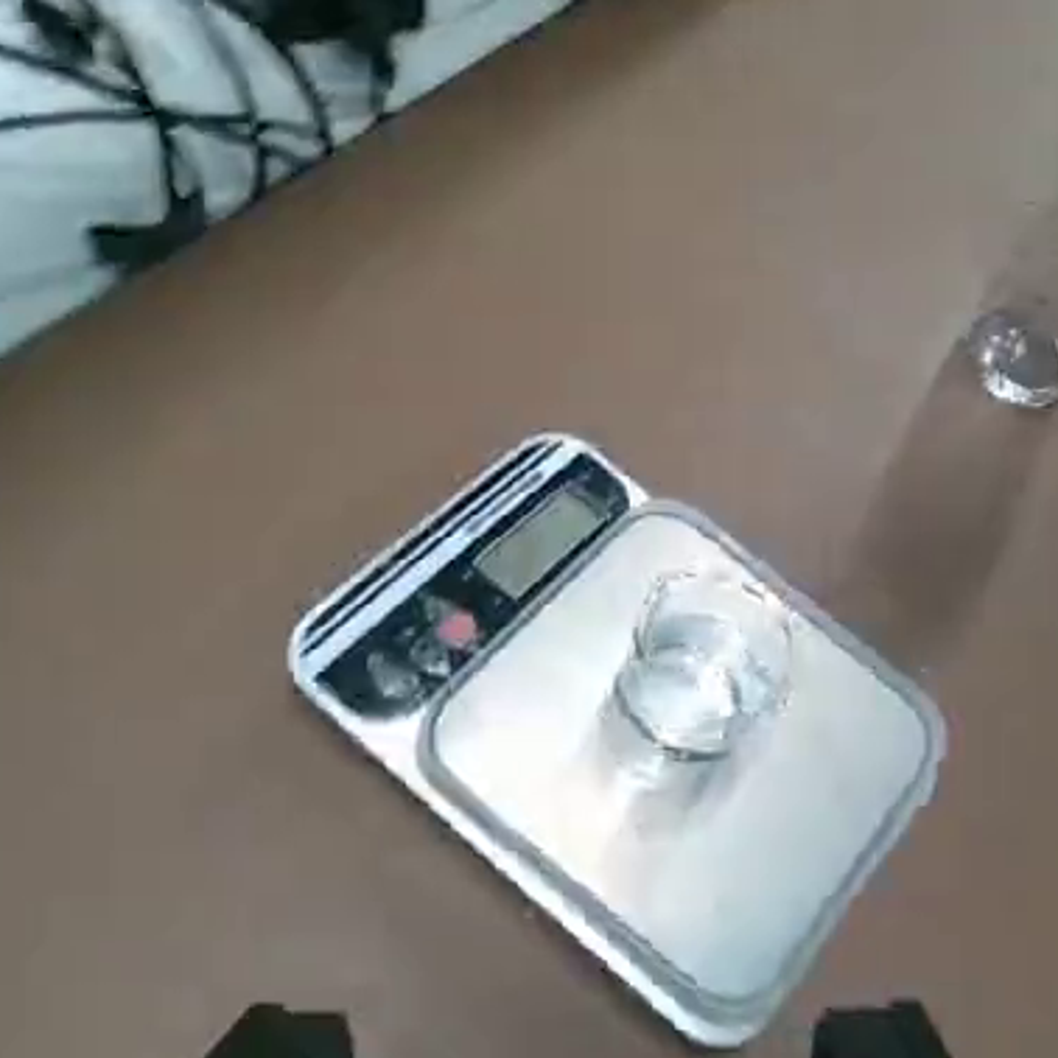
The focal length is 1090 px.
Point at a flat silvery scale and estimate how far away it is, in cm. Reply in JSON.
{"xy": [799, 838], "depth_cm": 36.8}
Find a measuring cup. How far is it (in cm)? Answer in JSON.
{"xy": [703, 661], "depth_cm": 38.5}
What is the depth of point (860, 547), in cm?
46.7
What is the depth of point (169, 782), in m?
0.35
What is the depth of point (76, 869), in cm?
33.2
